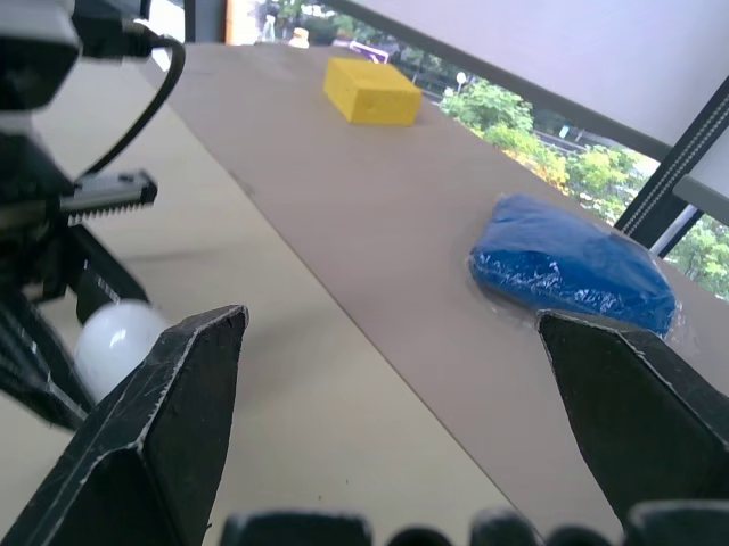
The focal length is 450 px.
Verify: pixel (467, 212) has smaller depth from the camera than pixel (669, 479). Answer: no
Verify: pixel (213, 481) has smaller depth from the camera than pixel (100, 248). Answer: yes
Verify: pixel (505, 217) has smaller depth from the camera than pixel (707, 197). Answer: yes
Is pixel (688, 448) less than 4 cm out from the lens? Answer: no
